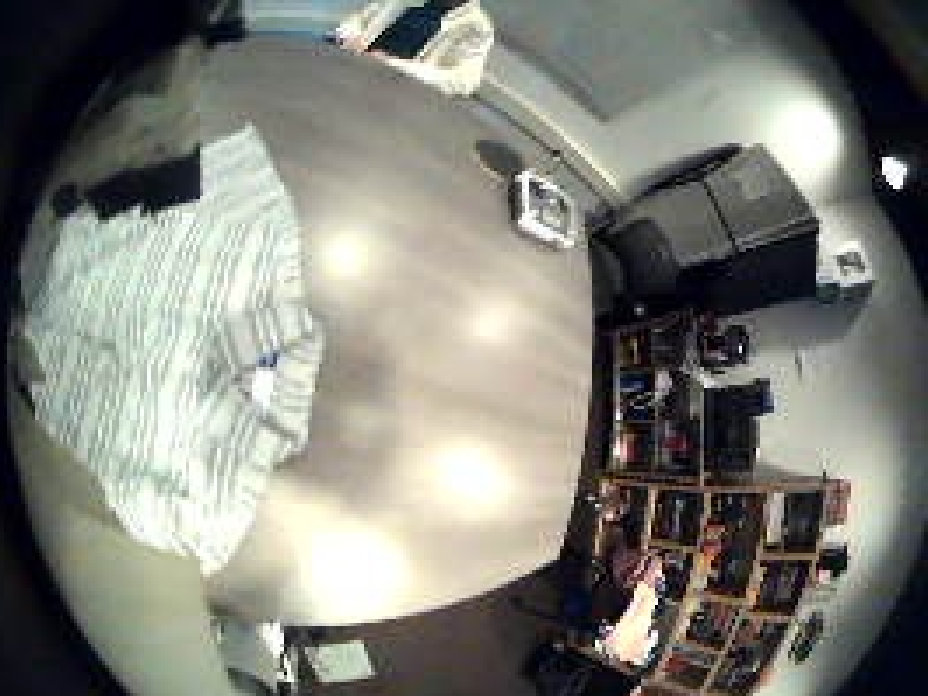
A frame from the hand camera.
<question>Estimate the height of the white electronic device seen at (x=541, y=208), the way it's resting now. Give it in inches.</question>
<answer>Roughly 2.4 inches</answer>
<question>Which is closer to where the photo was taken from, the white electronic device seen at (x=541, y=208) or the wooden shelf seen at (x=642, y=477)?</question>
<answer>The white electronic device</answer>
